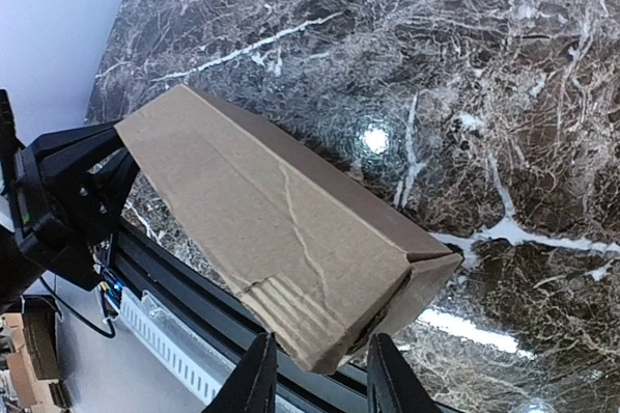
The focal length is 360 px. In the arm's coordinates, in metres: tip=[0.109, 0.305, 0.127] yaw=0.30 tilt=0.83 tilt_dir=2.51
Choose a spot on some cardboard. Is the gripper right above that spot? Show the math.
Cardboard: at (321, 258)
Spot straight below the gripper: (341, 341)
Offset right in the image ≈ -0.012 m
Offset up in the image ≈ 0.026 m
Image right, in the arm's axes = (cos(yaw), sin(yaw)) = (cos(0.30), sin(0.30)) = (0.955, 0.296)
Image up, in the arm's axes = (-sin(yaw), cos(yaw)) = (-0.296, 0.955)
Move = offset right * image right + offset up * image up = -0.012 * (0.955, 0.296) + 0.026 * (-0.296, 0.955) = (-0.019, 0.021) m
Goal = tip + move = (0.109, 0.305) + (-0.019, 0.021) = (0.090, 0.326) m
Length of the move = sqrt((-0.019)^2 + 0.021^2) = 0.028 m
Lined up (within 0.02 m)? 0.028 >= 0.02, so no
